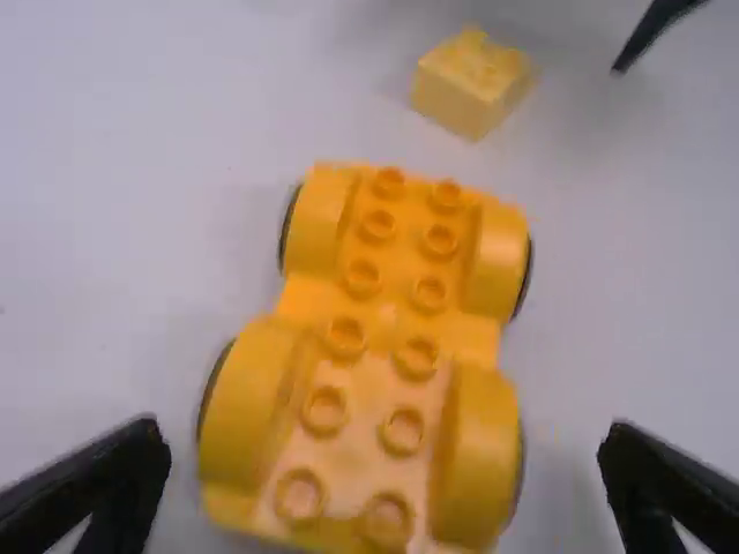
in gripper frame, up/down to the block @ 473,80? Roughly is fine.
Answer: Up: 7 cm.
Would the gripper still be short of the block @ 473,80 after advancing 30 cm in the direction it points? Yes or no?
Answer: No.
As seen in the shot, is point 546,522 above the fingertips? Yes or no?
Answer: No.
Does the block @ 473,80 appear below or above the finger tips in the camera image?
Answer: Above.
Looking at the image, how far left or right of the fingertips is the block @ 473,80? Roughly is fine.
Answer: Right: 3 cm.
